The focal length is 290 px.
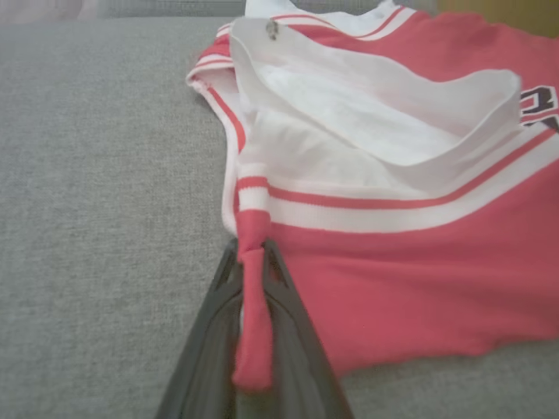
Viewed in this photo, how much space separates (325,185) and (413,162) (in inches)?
1.49

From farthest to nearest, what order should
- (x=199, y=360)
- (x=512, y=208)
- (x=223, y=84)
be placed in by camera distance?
(x=223, y=84) > (x=512, y=208) > (x=199, y=360)

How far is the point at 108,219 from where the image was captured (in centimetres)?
10.4

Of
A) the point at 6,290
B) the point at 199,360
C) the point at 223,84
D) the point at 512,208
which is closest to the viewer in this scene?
the point at 199,360

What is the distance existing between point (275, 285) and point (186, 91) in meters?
0.129

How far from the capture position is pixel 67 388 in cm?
7.2

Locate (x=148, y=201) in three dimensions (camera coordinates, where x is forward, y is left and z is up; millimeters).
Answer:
(111, 53, 4)

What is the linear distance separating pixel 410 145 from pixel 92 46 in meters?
0.212

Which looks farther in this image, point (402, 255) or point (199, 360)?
point (402, 255)

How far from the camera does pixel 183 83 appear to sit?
0.164m

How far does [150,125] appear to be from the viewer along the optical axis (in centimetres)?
13.8

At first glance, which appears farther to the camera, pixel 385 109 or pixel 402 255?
pixel 385 109

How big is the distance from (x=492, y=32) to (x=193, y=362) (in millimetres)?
297

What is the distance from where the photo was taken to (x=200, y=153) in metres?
0.130

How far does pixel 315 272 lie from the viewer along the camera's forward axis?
100mm

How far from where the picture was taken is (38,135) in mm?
125

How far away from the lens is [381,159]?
0.389ft

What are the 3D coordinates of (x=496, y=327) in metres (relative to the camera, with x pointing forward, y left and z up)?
(0.099, -0.074, -0.040)

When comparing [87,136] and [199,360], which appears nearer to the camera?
[199,360]

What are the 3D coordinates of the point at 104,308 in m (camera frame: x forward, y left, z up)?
(0.086, 0.057, -0.033)

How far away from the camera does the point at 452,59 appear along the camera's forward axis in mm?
204

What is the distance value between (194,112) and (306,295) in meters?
0.111

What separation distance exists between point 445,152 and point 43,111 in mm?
191
